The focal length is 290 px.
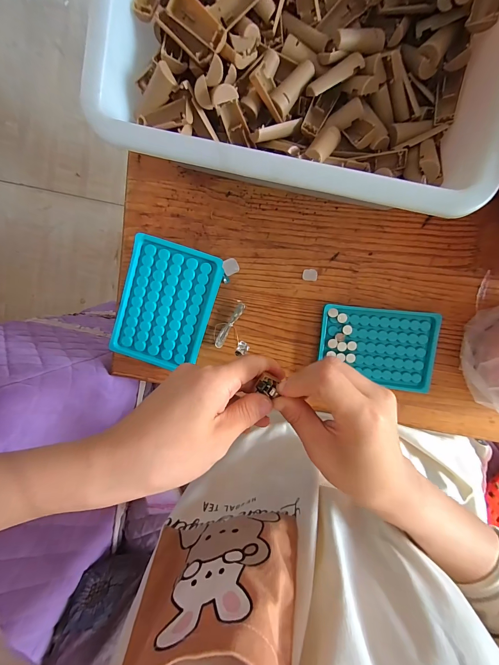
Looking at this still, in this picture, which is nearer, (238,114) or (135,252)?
(238,114)

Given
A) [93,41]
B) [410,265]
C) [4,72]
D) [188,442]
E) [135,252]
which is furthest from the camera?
[4,72]

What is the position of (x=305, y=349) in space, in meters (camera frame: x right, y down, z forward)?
(0.070, 0.021, 0.366)

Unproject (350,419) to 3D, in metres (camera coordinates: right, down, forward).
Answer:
(0.059, 0.051, 0.172)

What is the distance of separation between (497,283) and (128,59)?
1.422ft

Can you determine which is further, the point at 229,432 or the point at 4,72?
the point at 4,72

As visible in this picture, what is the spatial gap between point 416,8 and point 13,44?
1.24 meters

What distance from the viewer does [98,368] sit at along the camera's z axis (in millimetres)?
382

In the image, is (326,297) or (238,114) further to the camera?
(326,297)

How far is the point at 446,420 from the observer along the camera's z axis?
369mm

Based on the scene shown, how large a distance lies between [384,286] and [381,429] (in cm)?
22.6

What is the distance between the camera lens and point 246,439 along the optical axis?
33.3cm

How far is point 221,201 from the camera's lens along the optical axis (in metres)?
0.35

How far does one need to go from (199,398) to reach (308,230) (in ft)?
0.85

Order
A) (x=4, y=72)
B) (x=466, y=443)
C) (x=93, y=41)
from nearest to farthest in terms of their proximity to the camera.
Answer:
(x=93, y=41) → (x=466, y=443) → (x=4, y=72)

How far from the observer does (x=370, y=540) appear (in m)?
0.23

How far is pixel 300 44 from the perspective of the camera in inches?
10.10

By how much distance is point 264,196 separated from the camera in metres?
0.35

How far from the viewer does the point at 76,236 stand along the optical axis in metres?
0.94

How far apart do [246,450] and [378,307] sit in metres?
0.23

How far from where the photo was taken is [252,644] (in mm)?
133

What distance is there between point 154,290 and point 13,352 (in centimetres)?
18.9

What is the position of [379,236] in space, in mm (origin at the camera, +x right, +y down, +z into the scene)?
(151, -112, 342)
